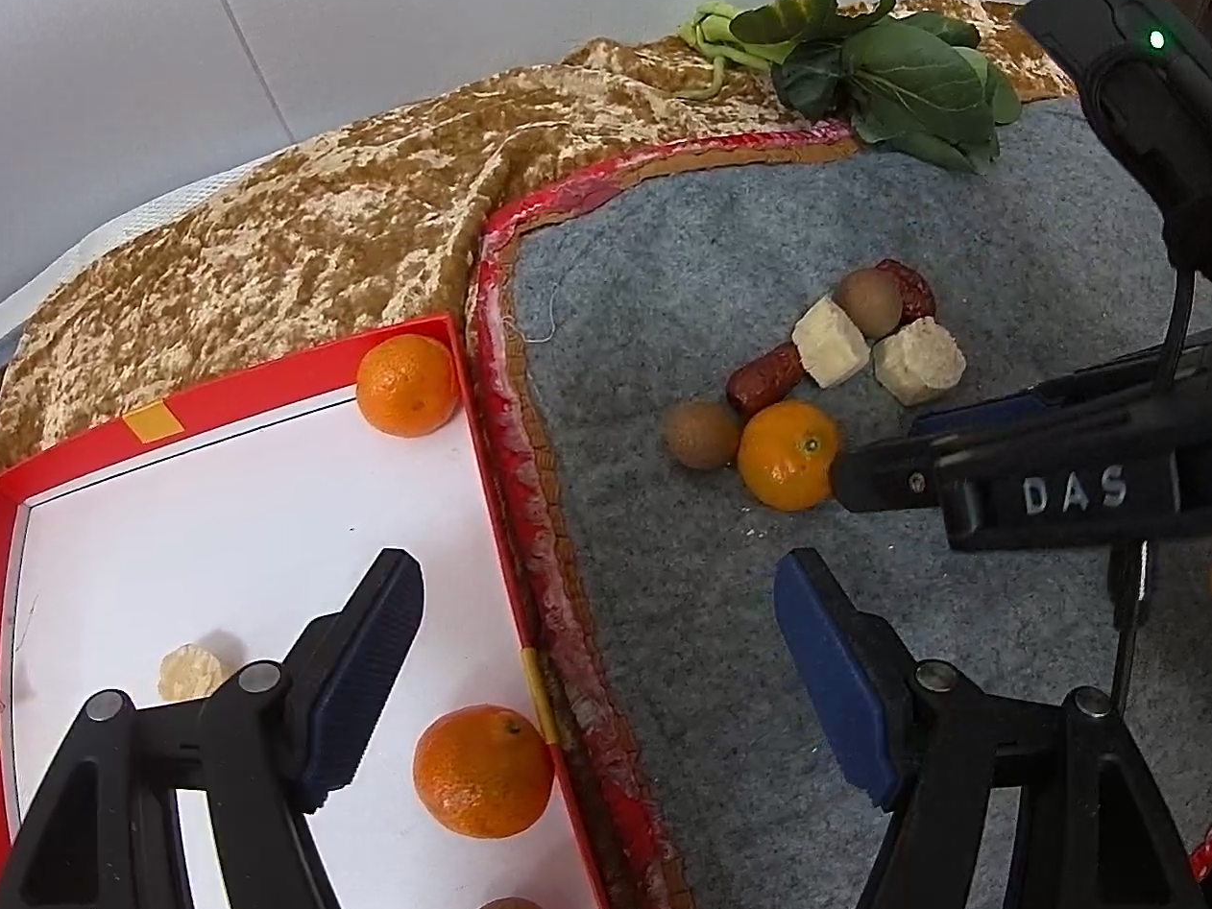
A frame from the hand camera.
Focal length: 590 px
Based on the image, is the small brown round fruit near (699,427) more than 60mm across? No.
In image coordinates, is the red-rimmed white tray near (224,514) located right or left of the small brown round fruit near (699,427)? Left.
